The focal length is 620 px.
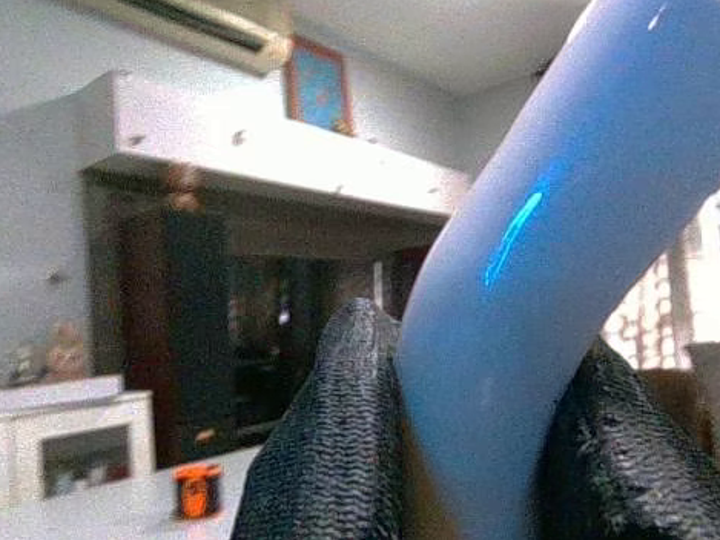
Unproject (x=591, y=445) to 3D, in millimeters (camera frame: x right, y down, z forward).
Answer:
(23, 18, 61)

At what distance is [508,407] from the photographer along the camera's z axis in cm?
6.9

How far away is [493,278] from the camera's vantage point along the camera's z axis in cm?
6.9

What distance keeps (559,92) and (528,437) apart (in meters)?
0.040

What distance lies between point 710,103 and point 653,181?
0.010 meters

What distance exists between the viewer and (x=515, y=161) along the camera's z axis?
0.238ft

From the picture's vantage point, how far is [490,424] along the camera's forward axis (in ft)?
0.228

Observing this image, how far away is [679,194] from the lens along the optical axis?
2.66 inches

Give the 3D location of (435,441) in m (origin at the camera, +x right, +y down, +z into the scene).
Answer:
(0.009, 0.020, 0.072)

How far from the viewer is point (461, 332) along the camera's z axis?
0.070 m

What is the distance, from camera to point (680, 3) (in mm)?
65

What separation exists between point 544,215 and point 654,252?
0.048 feet

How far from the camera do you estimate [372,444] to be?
63 millimetres

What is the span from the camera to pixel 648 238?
0.069 m

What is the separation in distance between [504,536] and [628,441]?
0.021 meters

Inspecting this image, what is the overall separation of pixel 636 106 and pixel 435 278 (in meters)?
0.029

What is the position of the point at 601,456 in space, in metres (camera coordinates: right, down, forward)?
(0.024, 0.018, 0.059)

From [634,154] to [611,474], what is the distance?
3.4 centimetres
